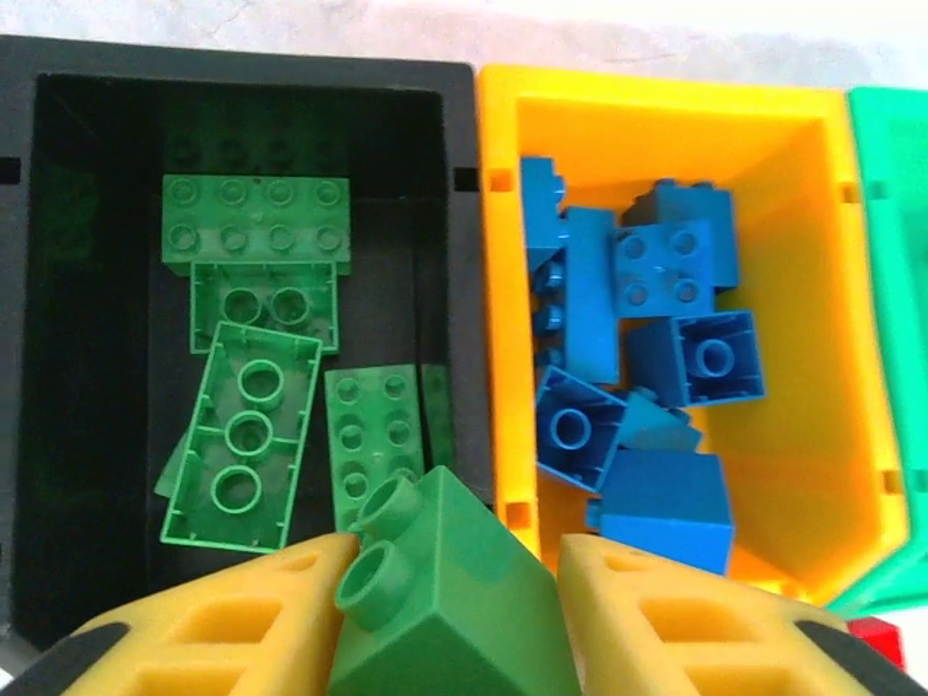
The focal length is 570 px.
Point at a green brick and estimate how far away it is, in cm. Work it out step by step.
Location: (371, 402)
Endpoints: (329, 450), (421, 444)
Size in pixels = √((421 - 329)² + (450 - 444)²) = 92 px
Real size ≈ 3.2 cm
Distance = focal length · real size / size in pixels = 570 · 3.2 / 92 = 19.8 cm
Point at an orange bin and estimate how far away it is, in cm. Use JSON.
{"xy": [809, 457], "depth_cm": 18.6}
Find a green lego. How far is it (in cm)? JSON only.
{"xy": [450, 605], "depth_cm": 6.4}
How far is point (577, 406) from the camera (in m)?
0.194
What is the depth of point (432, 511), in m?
0.077
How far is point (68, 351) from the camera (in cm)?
15.0
